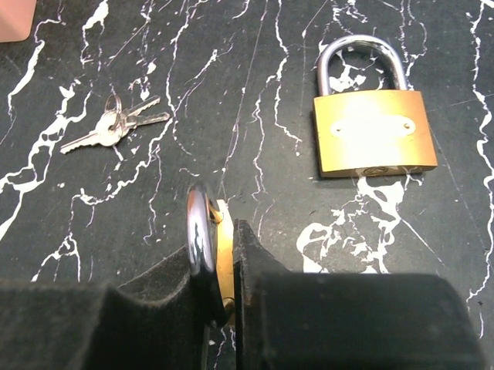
If air were blown at the brass padlock near [373, 134] from the outside inward toward the photo's middle, which way would the brass padlock near [373, 134] be pushed, left or right? left
To make the key near [105, 135] bump the brass padlock near [373, 134] by a sideways shove, should the shove go rightward or leftward, as the camera sees it? rightward
